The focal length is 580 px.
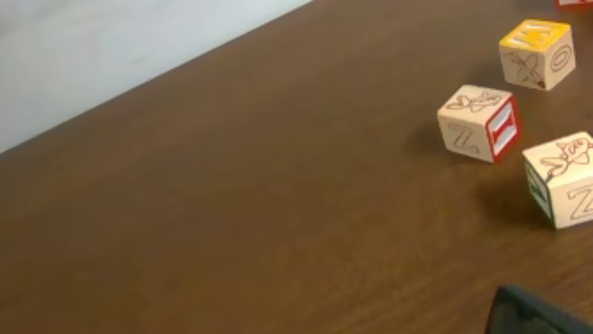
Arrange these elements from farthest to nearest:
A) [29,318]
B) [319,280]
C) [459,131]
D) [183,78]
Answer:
[183,78] > [29,318] > [459,131] > [319,280]

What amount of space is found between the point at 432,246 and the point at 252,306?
10.3 cm

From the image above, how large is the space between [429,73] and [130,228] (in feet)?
0.833

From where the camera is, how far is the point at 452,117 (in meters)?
0.350

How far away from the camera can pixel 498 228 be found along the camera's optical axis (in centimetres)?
31.6

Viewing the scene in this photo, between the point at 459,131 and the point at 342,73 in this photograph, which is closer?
the point at 459,131

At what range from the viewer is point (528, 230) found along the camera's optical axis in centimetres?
30.9

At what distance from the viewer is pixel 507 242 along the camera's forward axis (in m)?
0.308

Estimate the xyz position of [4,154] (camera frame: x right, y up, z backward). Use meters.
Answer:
(-0.333, 0.013, -0.617)

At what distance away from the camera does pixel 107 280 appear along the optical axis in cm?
39.1

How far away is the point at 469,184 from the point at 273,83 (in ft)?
0.735

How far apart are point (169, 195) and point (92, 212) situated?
0.072m

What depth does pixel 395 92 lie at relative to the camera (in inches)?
17.35

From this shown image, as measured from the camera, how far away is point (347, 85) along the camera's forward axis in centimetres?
47.4

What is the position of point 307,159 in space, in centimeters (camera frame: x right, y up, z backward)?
(0.6, 0.6, -41.6)

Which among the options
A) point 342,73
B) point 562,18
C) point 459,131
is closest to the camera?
point 459,131

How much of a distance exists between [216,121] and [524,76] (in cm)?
24.4

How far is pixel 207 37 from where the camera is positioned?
2.039 feet

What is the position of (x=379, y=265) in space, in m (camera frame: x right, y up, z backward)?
(0.043, -0.052, -0.323)

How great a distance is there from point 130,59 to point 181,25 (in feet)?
0.225

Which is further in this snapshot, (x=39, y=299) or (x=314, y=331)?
(x=39, y=299)

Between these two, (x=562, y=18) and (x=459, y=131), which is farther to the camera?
(x=562, y=18)

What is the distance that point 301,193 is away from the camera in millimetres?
390
